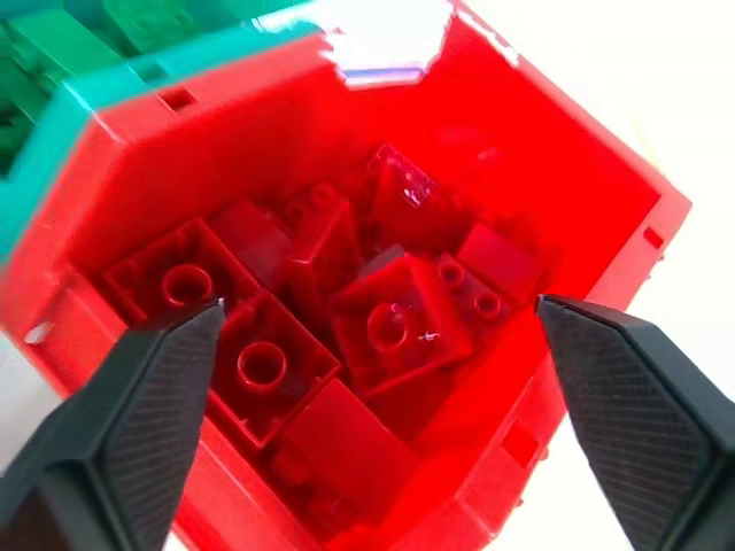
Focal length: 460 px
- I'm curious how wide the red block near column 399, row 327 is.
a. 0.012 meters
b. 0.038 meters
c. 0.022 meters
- b
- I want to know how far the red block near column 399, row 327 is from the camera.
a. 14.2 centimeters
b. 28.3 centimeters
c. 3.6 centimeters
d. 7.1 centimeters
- a
